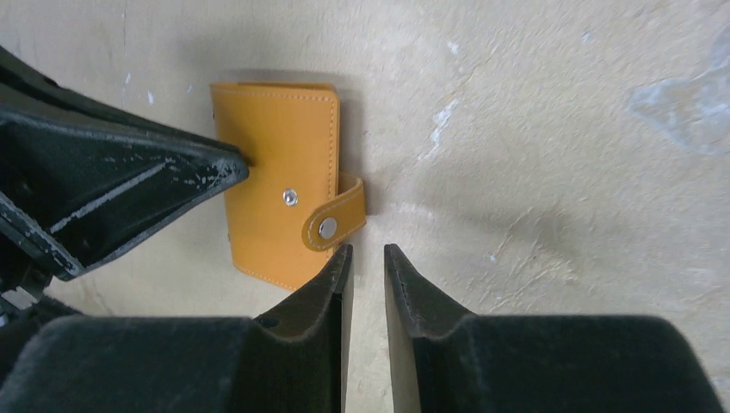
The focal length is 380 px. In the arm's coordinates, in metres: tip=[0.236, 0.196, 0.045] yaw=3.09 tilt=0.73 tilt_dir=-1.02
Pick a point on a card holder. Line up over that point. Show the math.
Card holder: at (295, 206)
Spot straight below the gripper: (403, 223)
Error right in the image ≈ -0.051 m
Error up in the image ≈ 0.005 m
Image right, in the arm's axes = (cos(yaw), sin(yaw)) = (cos(3.09), sin(3.09)) = (-0.999, 0.052)
Image up, in the arm's axes = (-sin(yaw), cos(yaw)) = (-0.052, -0.999)
Move = error right × image right + error up × image up = -0.051 × (-0.999, 0.052) + 0.005 × (-0.052, -0.999) = (0.051, -0.008) m
Target = tip + move = (0.236, 0.196) + (0.051, -0.008) = (0.287, 0.188) m
Length of the move = √(0.051² + (-0.008)²) = 0.052 m
Lined up to begin with (within 0.02 m)? 0.052 ≥ 0.02, so no
